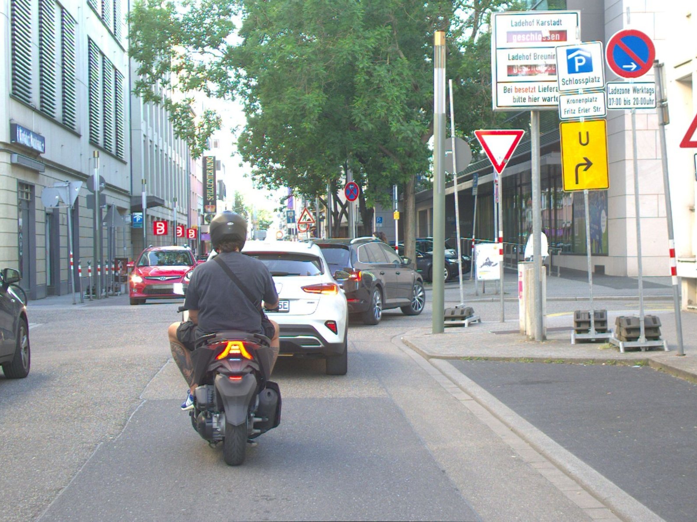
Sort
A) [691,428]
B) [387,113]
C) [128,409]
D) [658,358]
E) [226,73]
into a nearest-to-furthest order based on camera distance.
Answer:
1. [691,428]
2. [128,409]
3. [658,358]
4. [387,113]
5. [226,73]

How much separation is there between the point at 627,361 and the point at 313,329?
11.9ft

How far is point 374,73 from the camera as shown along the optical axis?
121 ft

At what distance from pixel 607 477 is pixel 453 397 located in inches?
190

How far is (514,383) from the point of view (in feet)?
50.1

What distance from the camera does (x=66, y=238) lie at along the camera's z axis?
161 feet

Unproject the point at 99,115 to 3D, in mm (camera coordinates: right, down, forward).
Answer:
(-9412, -5474, 56508)

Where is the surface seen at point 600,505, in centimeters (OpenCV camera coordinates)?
(147, 142, 873)

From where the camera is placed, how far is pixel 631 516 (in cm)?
827

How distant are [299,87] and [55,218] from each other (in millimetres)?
11118

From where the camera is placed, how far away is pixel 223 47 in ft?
146

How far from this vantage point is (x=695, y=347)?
1794 cm

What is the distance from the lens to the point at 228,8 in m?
41.1

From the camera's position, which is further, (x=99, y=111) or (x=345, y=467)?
(x=99, y=111)

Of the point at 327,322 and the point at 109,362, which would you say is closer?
the point at 327,322

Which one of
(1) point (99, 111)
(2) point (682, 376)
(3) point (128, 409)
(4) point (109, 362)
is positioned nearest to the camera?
(3) point (128, 409)

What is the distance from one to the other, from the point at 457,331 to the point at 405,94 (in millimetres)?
15662

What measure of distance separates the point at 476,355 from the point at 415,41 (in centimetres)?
2378

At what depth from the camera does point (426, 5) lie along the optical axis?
142 feet

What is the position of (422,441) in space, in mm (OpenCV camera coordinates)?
(564, 1369, 11361)

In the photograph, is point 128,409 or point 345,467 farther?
point 128,409

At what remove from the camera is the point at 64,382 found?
52.4 ft

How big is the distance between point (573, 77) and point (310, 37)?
1957cm
